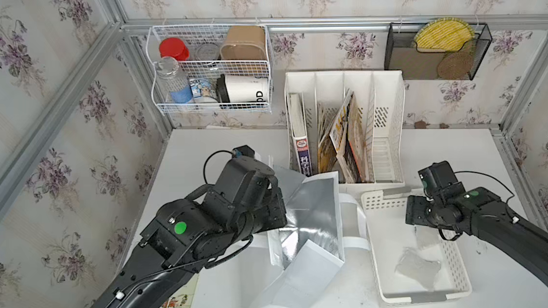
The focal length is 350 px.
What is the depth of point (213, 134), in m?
1.227
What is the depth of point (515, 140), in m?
1.240
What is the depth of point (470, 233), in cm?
61.8
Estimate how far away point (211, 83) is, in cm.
97.0
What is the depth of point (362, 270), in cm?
91.0
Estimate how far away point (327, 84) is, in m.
1.017
